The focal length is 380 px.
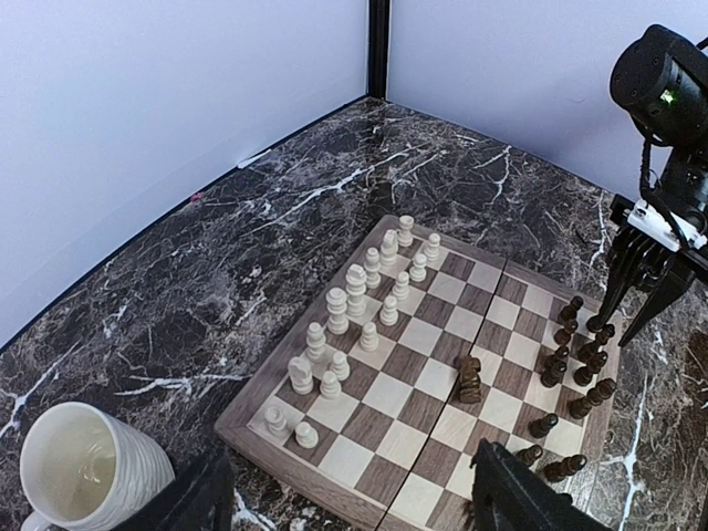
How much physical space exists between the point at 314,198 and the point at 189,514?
44.2 cm

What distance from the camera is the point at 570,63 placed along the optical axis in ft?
1.574

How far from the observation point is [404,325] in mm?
323

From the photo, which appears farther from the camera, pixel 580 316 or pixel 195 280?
pixel 195 280

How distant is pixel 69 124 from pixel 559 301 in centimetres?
55.5

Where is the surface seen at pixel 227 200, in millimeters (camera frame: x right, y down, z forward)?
(-156, -89, 484)

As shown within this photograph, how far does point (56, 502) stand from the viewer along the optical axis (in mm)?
179

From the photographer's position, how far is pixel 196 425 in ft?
0.942

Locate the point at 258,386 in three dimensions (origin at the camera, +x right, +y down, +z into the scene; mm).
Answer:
(-69, 95, 288)

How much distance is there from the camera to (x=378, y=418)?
0.269 m

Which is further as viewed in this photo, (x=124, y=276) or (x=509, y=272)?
(x=124, y=276)

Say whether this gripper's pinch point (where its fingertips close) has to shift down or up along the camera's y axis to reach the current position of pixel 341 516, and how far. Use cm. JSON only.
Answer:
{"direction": "down", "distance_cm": 11.5}

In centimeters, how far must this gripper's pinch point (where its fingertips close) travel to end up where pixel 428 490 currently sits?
18.0

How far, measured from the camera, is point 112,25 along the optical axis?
0.307 metres

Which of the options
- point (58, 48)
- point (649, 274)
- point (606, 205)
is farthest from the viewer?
point (606, 205)

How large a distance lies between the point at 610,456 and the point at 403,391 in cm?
20.5

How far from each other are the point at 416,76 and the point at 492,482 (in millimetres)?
757

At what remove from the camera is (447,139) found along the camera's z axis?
58.7 cm

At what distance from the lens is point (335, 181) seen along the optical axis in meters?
0.507

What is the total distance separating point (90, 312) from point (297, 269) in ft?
0.810

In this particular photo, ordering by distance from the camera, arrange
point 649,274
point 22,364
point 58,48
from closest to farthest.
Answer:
point 649,274
point 58,48
point 22,364

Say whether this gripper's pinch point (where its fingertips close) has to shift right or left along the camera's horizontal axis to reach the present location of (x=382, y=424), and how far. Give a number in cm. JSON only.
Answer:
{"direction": "right", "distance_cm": 2.5}

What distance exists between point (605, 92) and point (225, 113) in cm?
60.0

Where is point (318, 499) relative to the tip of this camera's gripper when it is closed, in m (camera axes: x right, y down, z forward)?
(-0.021, 0.106, 0.136)

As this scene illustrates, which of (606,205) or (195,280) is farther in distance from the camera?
(606,205)

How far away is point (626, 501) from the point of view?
0.219m

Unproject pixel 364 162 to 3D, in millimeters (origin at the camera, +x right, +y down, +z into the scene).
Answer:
(29, -154, 539)
